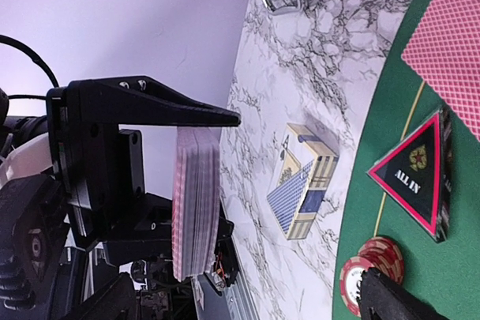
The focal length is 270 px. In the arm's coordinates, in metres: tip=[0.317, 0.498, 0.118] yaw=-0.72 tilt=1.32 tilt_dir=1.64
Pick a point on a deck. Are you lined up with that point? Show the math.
Deck: at (194, 202)
Spot straight below the gripper: (249, 289)
Offset right in the image ≈ -0.003 m
Offset up in the image ≈ 0.033 m
Image right, in the arm's axes = (cos(yaw), sin(yaw)) = (cos(-0.72), sin(-0.72)) = (0.752, -0.659)
Image up, in the arm's axes = (-sin(yaw), cos(yaw)) = (0.659, 0.752)
Move = offset right * image right + offset up * image up = -0.003 * (0.752, -0.659) + 0.033 * (0.659, 0.752) = (0.019, 0.027) m
Goal = tip + move = (0.317, 0.498) + (0.019, 0.027) = (0.336, 0.525) m
Length of the move = sqrt(0.019^2 + 0.027^2) = 0.033 m
Lined up (within 0.02 m)? 0.033 >= 0.02, so no
